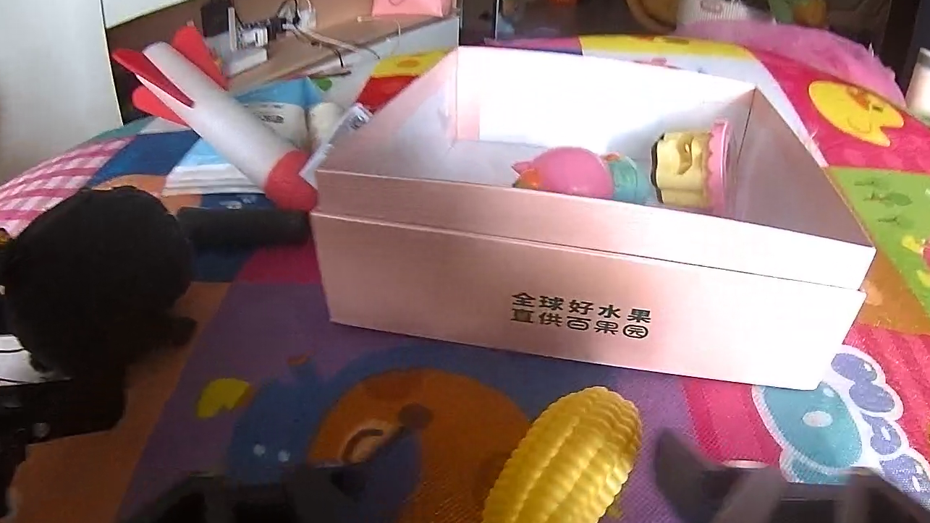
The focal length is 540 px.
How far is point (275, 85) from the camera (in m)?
0.318
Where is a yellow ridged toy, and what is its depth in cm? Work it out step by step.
Location: (563, 462)
Endpoints: (513, 450), (603, 514)
Apparent size = √((603 - 513)² + (514 - 450)²) = 110 px
Real size ≈ 3.0 cm
Depth = focal length · real size / apparent size = 540 · 3.0 / 110 = 14.7 cm
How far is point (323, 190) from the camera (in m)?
0.171
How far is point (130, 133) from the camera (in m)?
0.361
